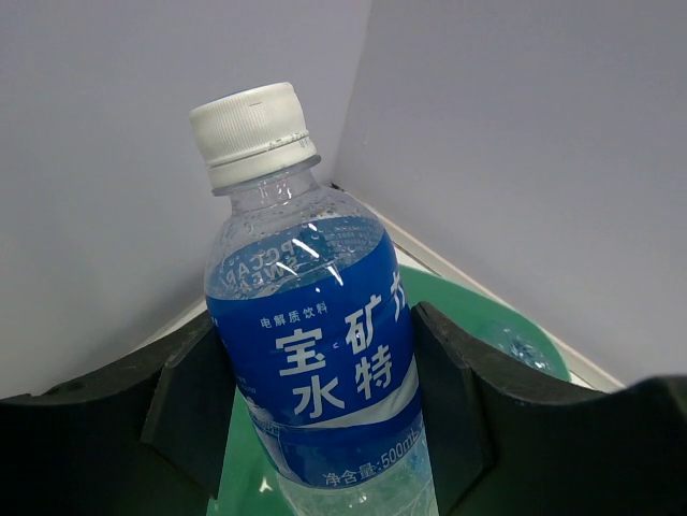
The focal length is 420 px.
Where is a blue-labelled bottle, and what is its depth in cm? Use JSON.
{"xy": [308, 309], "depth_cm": 10.0}
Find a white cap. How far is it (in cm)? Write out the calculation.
Location: (251, 133)
Endpoints: (200, 151), (303, 115)
Span in pixels = √((303 - 200)² + (151 - 115)²) = 109 px
True span ≈ 2.8 cm
Distance = focal length · true span / span in pixels = 420 · 2.8 / 109 = 10.8 cm
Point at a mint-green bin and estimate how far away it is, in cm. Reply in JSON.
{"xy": [462, 303], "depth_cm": 29.9}
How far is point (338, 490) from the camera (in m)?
0.123
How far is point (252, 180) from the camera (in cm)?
10.7
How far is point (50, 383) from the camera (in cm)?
42.6
